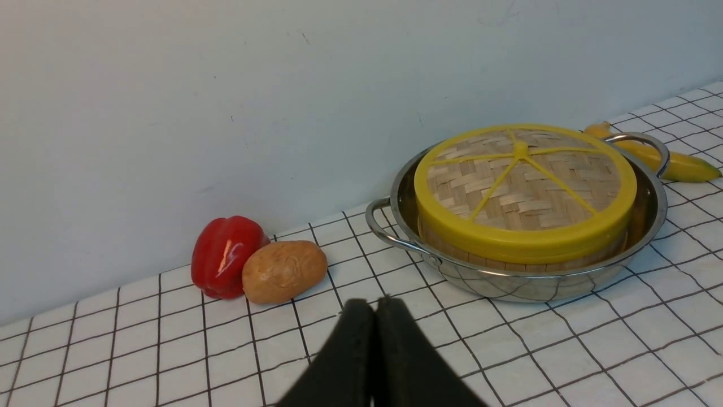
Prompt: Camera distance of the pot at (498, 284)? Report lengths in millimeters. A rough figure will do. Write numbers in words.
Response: four hundred fifty-eight millimetres

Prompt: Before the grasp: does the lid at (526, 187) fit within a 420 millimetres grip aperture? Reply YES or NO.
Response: YES

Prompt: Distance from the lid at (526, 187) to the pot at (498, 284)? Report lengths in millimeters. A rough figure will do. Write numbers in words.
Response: one hundred millimetres

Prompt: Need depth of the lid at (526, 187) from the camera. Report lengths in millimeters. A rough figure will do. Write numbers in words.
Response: four hundred ninety millimetres

